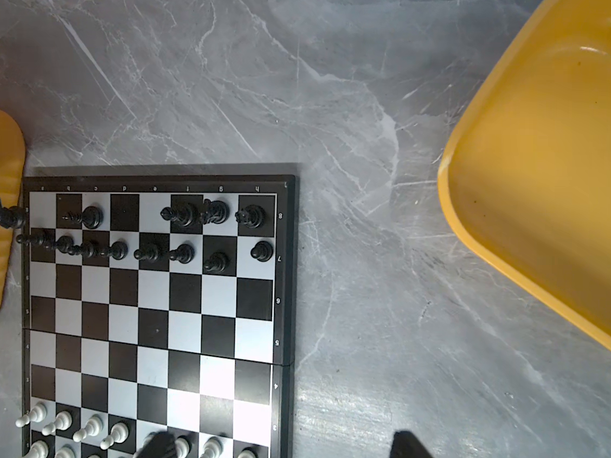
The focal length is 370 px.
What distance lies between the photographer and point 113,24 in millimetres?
343

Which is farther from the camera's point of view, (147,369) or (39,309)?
(39,309)

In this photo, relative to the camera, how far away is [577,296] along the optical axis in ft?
0.84

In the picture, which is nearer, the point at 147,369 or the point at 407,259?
the point at 407,259

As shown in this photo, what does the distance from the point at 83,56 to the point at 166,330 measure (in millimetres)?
262

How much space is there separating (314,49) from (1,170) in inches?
12.31

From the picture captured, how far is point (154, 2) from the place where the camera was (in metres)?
0.33

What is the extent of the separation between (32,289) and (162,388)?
6.54 inches

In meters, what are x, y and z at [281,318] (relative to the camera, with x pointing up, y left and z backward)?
(-0.067, 0.020, -0.290)

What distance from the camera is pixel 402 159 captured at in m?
0.29

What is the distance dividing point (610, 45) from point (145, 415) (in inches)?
17.19

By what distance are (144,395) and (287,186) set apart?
0.713 feet

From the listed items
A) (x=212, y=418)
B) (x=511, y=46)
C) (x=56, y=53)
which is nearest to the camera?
(x=511, y=46)

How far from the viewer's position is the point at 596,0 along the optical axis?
22.2 centimetres

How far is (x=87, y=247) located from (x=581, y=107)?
39.8 cm

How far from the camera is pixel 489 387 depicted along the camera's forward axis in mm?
273

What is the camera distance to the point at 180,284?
1.014 feet

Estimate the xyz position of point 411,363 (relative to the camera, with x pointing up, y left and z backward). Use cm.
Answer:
(-9.7, -8.0, -28.4)

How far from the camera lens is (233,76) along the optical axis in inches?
12.46

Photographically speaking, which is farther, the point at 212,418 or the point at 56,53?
the point at 56,53

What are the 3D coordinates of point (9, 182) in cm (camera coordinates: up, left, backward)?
(4.3, 29.6, -34.7)

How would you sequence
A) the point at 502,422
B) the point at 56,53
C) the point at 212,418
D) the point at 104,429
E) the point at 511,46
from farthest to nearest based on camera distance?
1. the point at 56,53
2. the point at 104,429
3. the point at 212,418
4. the point at 502,422
5. the point at 511,46

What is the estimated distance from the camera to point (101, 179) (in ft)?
1.08
